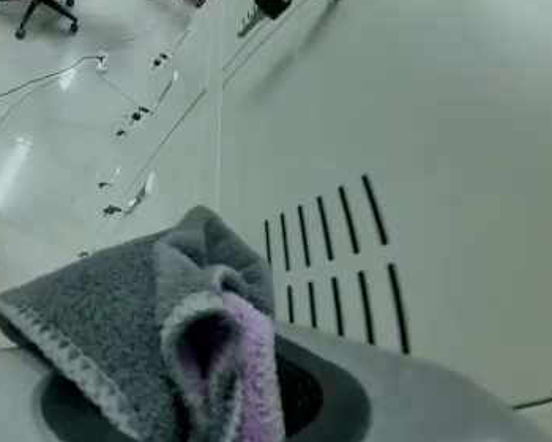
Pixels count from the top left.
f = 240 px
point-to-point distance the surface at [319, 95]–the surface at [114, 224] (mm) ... 504
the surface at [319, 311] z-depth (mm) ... 101
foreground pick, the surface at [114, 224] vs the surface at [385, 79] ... surface at [385, 79]
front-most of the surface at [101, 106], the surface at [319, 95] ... surface at [319, 95]
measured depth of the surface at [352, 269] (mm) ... 96
